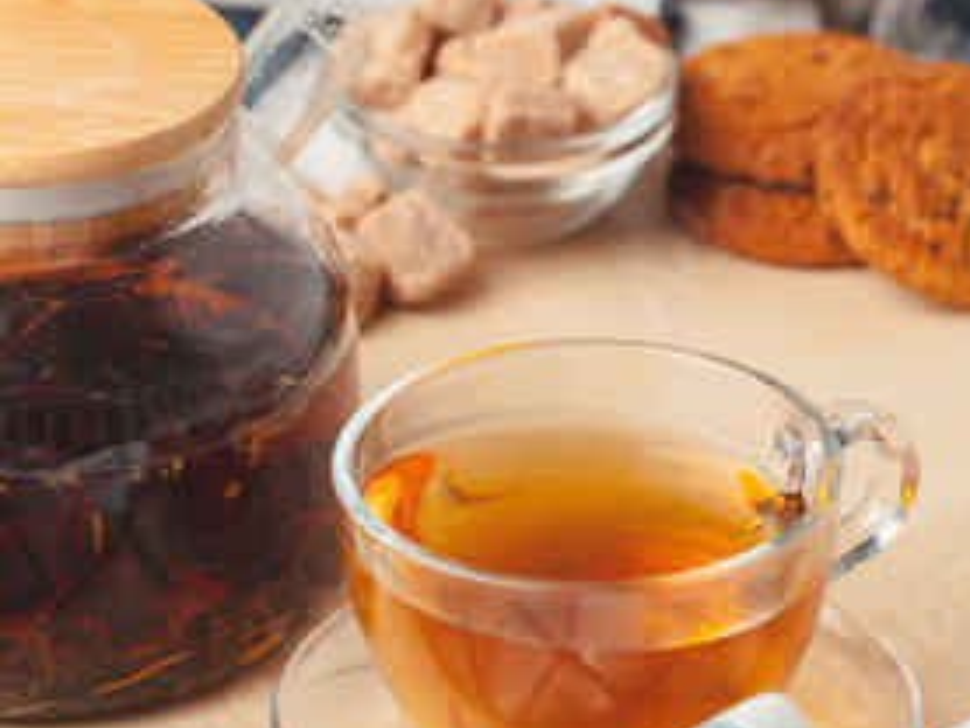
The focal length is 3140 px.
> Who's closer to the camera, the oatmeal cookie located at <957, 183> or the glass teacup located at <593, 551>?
glass teacup
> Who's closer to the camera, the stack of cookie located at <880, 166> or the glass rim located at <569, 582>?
glass rim
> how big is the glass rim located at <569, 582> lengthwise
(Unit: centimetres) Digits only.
9.9
